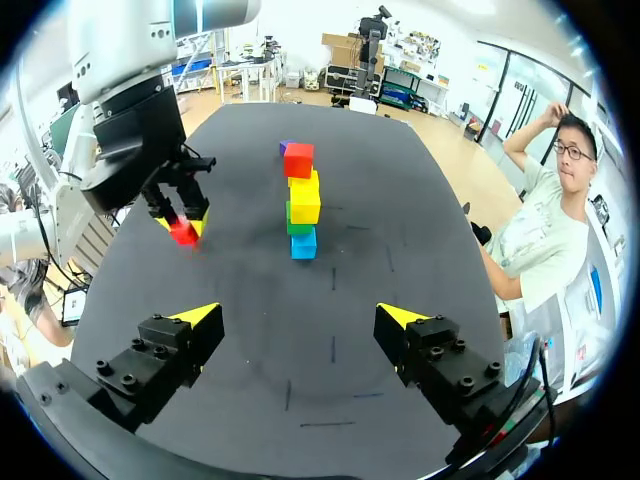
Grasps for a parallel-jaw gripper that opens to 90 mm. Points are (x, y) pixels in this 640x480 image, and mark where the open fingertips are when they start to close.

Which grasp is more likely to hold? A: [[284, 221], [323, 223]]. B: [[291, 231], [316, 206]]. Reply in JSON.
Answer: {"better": "A", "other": "finger_hits_object"}

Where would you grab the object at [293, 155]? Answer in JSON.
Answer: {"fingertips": [[269, 173], [333, 175]]}

